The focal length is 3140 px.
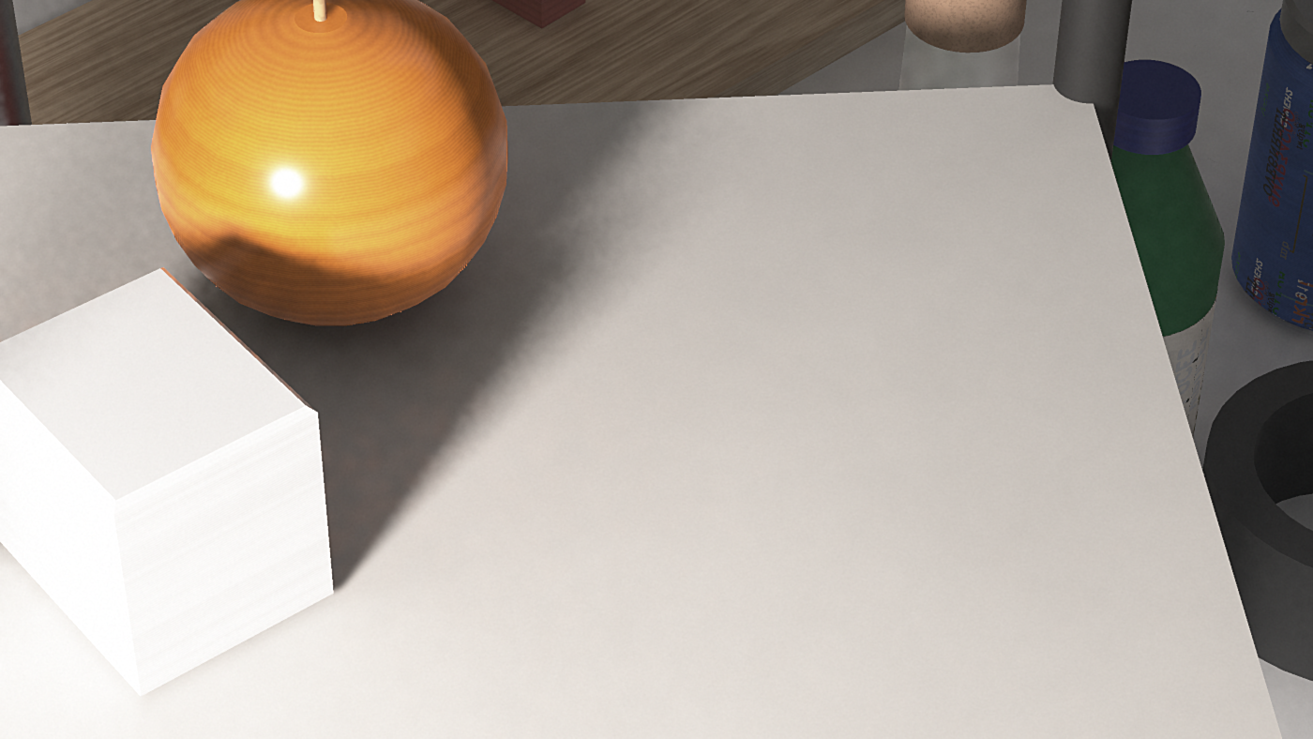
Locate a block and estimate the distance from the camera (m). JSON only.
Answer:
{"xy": [159, 479], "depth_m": 0.538}

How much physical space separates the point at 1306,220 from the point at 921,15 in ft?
1.187

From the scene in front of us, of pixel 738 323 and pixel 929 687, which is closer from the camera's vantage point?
pixel 929 687

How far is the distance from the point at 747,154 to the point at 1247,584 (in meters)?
0.374

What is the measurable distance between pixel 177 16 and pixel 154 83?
0.045 meters

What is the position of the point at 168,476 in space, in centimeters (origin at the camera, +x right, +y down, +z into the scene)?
(-8.4, 1.8, 53.9)

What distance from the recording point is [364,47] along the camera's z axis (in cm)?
60.5

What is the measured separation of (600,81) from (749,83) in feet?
0.190

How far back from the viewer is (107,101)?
3.944 feet

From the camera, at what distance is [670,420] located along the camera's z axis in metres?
0.621

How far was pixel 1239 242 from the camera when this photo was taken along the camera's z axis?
1137 millimetres

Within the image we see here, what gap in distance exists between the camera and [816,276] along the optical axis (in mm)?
655

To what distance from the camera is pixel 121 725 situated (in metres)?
0.560

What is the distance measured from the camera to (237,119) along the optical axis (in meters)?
0.600

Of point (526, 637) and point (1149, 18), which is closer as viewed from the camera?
point (526, 637)

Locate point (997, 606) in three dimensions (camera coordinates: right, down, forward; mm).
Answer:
(63, 44, 584)

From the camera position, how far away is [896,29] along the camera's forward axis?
1270mm

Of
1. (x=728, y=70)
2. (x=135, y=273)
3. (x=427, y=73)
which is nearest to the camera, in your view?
(x=427, y=73)
